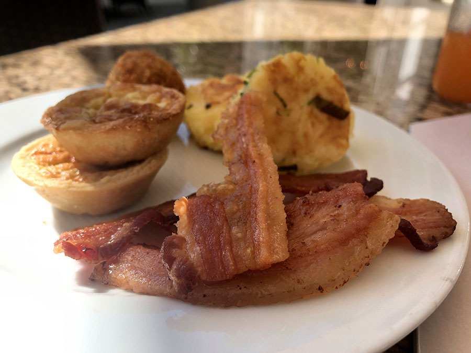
Operator: dist the golden brown pastry at 82,178 to the potato patty at 303,111? Answer in a sentence.
Robot: Measured point to point, the golden brown pastry at 82,178 and the potato patty at 303,111 are 10.9 cm apart.
Operator: Distance of the crispy bacon at 300,275 from the lens? Answer in a sentence.
Robot: Along the camera's viewing axis, the crispy bacon at 300,275 is 16.7 cm out.
Operator: Distance from camera: which is greater, the point at 281,138 or the golden brown pastry at 82,178? Answer in a sentence.
Robot: When the point at 281,138 and the golden brown pastry at 82,178 are compared by camera distance, the farther is the point at 281,138.
Operator: In this picture, how far from the camera is the green herb garnish at 329,107? Answer in a sentence.
Robot: From the lens, the green herb garnish at 329,107 is about 24.8 cm away.
Operator: How far is the potato patty at 303,111 from where the picture was taken? Answer in a sentence.
Robot: The z-distance from the camera to the potato patty at 303,111 is 24.7 cm.
Operator: how far away is the point at 21,295 from the camera in this shot
Answer in a sentence.
Robot: Seen from the camera, the point at 21,295 lies at a depth of 16.6 cm.
Operator: Which object lies further away from the lens, the point at 210,266 or the point at 7,195? Answer in a sentence.
Robot: Measured from the camera, the farther of the point at 210,266 and the point at 7,195 is the point at 7,195.
Operator: For the log: distance between the crispy bacon at 300,275 and the point at 210,266? Answer in a sentence.
Robot: The distance from the crispy bacon at 300,275 to the point at 210,266 is 3.0 cm.
